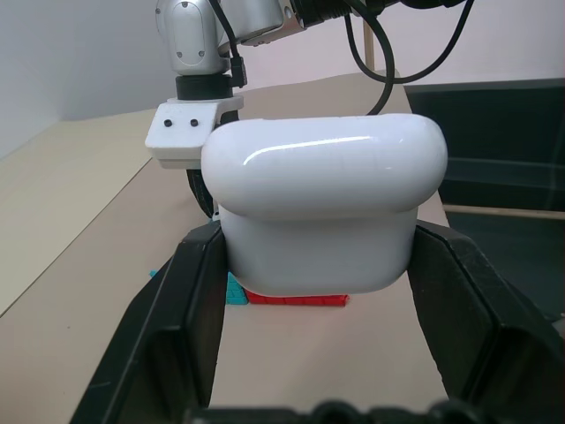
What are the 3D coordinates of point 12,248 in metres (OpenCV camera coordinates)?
(-0.304, 0.041, 0.384)

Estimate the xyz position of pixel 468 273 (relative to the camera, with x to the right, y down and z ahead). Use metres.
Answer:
(0.036, 0.012, 0.066)

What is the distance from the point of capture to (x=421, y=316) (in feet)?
0.28

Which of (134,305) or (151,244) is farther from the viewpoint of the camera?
(151,244)

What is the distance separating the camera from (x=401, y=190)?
70 millimetres

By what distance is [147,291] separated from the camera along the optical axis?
67mm

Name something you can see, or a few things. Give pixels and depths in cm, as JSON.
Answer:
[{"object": "case", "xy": [321, 207], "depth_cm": 7.4}]

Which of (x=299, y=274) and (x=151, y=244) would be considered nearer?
(x=299, y=274)

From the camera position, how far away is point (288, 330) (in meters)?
0.23

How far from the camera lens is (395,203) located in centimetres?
7.3

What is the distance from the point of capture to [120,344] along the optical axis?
0.198 ft

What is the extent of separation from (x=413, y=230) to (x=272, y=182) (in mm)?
41

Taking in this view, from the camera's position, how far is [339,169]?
70 mm

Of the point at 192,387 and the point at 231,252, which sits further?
the point at 231,252

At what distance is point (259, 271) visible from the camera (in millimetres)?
91

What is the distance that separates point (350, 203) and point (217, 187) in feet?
0.09

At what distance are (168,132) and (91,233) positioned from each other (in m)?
0.20

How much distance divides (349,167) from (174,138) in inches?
8.02
